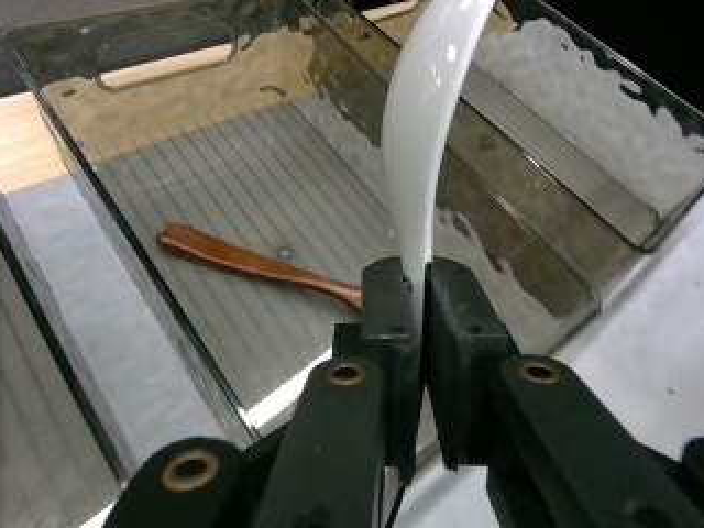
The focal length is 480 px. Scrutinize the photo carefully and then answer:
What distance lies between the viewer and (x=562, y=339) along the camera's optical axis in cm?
19.5

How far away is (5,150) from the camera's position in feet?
0.92

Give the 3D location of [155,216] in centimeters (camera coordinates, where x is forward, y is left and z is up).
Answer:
(27.2, 11.0, 2.6)

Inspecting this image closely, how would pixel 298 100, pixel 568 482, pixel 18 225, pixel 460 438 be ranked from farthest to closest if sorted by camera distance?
pixel 298 100, pixel 18 225, pixel 460 438, pixel 568 482

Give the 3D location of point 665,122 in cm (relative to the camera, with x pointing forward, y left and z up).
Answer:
(32.6, -22.2, 10.1)

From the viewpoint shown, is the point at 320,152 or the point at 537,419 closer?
the point at 537,419

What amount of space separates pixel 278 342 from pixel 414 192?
17.1cm

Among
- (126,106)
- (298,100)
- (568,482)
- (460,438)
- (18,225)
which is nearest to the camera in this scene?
(568,482)

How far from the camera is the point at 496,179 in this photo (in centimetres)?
26.5

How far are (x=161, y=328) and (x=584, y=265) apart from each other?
0.22m

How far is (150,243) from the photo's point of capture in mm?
262

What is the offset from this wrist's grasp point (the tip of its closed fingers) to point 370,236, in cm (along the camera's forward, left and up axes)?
(18.1, 0.3, 2.4)

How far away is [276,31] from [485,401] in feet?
0.98

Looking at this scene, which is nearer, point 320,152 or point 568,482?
point 568,482

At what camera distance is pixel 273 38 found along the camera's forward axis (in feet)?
1.02

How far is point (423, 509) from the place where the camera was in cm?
21.8

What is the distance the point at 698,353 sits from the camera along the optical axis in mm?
296

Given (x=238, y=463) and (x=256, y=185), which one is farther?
(x=256, y=185)

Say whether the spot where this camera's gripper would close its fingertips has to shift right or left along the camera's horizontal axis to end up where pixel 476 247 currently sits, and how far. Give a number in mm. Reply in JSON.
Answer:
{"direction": "right", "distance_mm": 52}

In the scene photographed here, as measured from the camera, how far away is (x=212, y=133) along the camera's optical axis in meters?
0.32

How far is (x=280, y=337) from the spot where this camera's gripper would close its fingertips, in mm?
147

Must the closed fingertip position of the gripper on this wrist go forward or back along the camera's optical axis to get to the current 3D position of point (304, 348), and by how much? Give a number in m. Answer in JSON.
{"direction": "forward", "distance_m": 0.133}

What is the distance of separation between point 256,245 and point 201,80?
0.12 m

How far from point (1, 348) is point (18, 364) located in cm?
1.2

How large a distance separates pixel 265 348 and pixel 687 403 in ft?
0.82

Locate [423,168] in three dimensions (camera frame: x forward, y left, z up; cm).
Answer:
(9.0, -1.4, 1.8)

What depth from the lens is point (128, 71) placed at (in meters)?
0.28
